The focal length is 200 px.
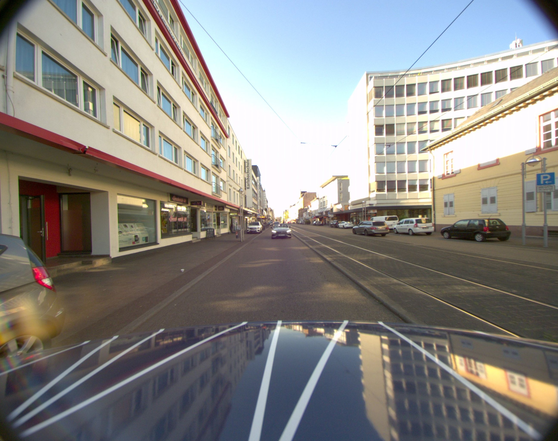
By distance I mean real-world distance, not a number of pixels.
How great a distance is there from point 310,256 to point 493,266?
241 inches

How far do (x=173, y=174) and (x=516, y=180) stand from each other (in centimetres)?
2309

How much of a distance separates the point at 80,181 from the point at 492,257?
15.9 m

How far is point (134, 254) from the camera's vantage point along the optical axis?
29.3 ft

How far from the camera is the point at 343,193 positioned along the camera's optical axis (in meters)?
53.5

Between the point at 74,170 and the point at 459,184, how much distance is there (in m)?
25.4

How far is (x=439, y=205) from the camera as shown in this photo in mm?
19962

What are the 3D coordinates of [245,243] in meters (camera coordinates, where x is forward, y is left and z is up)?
(15.74, 2.78, -1.65)

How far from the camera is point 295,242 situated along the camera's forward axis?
15401mm

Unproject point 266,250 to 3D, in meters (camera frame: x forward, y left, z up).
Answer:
(11.55, 0.80, -1.65)

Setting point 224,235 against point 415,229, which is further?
point 224,235

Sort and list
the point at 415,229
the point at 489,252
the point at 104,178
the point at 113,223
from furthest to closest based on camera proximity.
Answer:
the point at 415,229 → the point at 489,252 → the point at 113,223 → the point at 104,178

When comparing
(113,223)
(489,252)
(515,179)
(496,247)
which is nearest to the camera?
(113,223)

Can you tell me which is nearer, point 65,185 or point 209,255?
point 65,185

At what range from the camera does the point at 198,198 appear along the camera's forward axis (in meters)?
13.7

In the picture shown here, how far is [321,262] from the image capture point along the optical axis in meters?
7.77

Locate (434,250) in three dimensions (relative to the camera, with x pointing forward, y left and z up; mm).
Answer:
(9430, -7450, -1360)

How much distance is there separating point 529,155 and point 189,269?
21229 millimetres

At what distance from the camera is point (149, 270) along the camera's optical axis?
706 centimetres

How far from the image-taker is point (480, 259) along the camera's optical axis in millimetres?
7341

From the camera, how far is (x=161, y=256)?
32.3ft

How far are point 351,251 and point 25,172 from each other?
11490 mm

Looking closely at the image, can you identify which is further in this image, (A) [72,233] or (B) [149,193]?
(B) [149,193]
